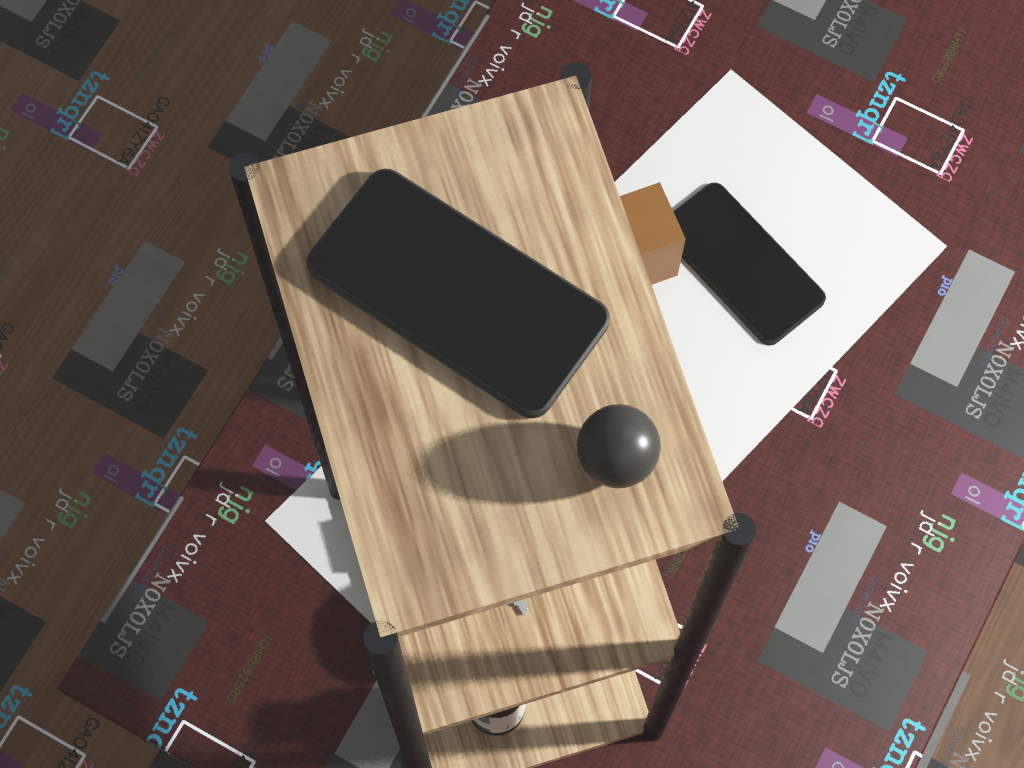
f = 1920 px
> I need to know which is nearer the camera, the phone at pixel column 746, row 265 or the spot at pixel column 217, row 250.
The phone at pixel column 746, row 265.
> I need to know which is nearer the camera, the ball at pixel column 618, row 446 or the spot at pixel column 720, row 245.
The ball at pixel column 618, row 446.
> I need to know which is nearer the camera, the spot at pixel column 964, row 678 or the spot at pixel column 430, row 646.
The spot at pixel column 430, row 646.
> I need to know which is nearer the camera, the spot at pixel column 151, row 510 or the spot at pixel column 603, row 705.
The spot at pixel column 603, row 705.
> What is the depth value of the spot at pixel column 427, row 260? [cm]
Around 102 cm.
